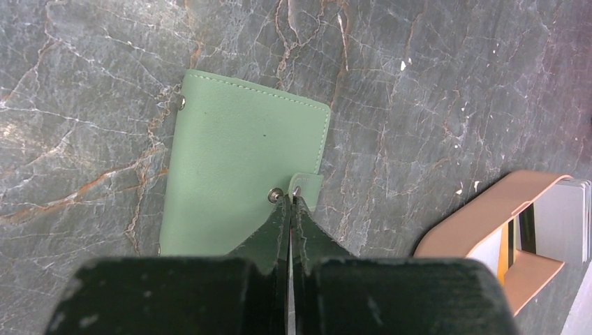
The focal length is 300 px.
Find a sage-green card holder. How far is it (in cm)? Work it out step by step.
Position in the image: (249, 137)
Edges: (170, 161), (321, 183)
Apparent size = √((321 − 170)² + (183 − 161)²) = 153 px
True size ≈ 7.8 cm
Distance = focal length × true size / apparent size = 300 × 7.8 / 153 = 15.3 cm
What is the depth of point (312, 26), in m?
0.174
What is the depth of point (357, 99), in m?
0.197
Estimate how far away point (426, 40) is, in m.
0.218
